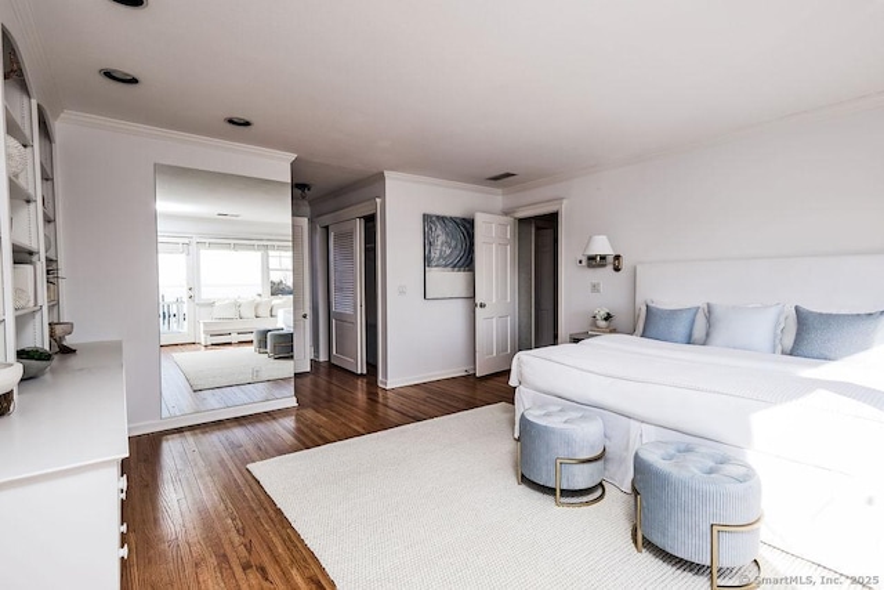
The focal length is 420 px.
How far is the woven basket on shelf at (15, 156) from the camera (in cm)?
179.0
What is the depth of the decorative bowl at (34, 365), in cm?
201.1
